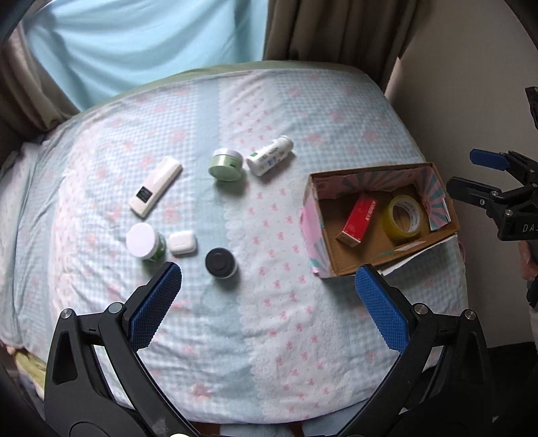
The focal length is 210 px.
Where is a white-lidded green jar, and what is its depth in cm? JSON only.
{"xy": [145, 241], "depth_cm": 33.6}
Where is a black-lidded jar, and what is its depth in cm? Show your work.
Position in the image: (220, 263)
Edges: (216, 248), (225, 279)
Apparent size = sqrt((225 - 216)^2 + (279 - 248)^2) = 32 px
Real size: about 5.6 cm
Depth = focal length * real size / apparent size = 210 * 5.6 / 32 = 36.8 cm
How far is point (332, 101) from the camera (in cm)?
56.0
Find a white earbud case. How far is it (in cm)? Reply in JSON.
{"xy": [182, 243], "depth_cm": 37.5}
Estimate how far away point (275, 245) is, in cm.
39.7
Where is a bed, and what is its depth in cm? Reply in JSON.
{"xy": [269, 353], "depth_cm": 30.5}
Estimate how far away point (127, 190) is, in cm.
42.8
